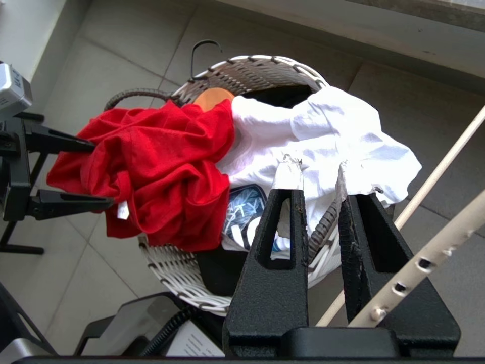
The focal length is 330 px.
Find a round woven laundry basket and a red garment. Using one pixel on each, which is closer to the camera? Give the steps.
Round woven laundry basket: at (246, 74), depth ~ 46.9 cm
Red garment: at (147, 167), depth ~ 38.8 cm
Compare the depths: 38.8 < 46.9
Answer: red garment
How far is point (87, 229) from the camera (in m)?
1.09
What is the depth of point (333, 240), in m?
0.35
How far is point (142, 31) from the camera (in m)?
1.10
